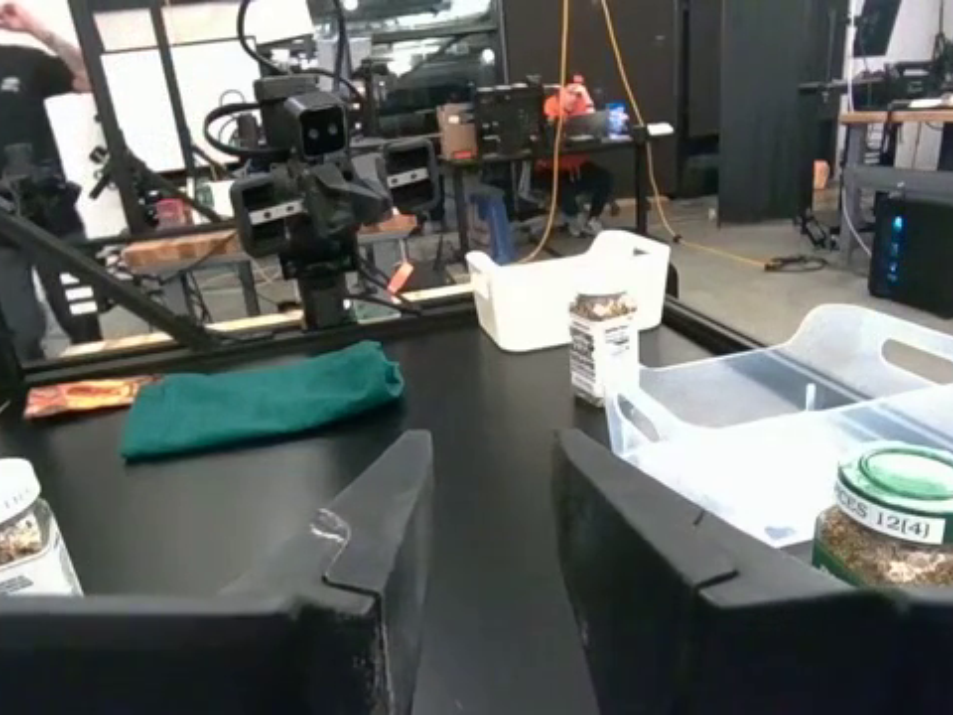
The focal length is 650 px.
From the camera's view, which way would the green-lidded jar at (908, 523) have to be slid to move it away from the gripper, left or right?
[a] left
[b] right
b
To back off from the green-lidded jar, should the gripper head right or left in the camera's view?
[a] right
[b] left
b
